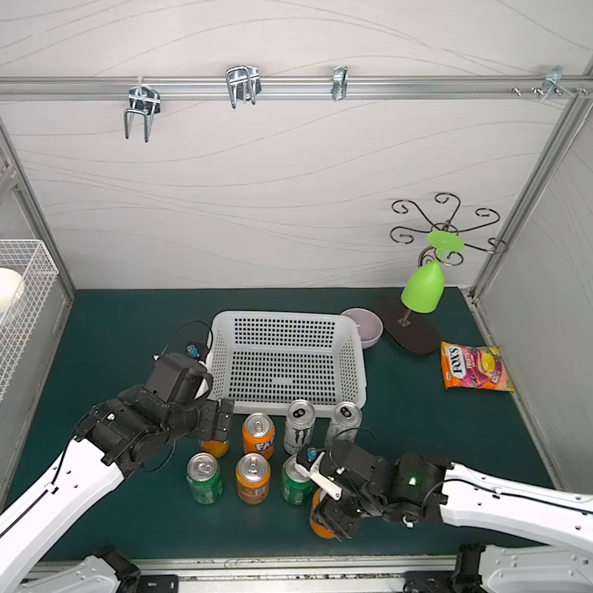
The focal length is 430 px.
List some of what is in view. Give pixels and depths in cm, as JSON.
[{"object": "orange soda can back", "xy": [254, 469], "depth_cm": 78.9}, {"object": "purple bowl", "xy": [370, 324], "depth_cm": 112.1}, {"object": "green lamp with dark base", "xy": [417, 331], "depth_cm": 114.0}, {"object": "Fox's candy bag", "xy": [463, 366], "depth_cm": 104.6}]
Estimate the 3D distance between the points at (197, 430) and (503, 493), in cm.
41.5
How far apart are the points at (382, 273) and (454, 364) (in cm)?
34.4
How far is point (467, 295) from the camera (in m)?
1.281
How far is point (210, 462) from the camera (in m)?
0.796
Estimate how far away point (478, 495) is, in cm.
51.2
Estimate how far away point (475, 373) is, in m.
1.036
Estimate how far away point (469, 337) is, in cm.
116.1
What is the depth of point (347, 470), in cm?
58.3
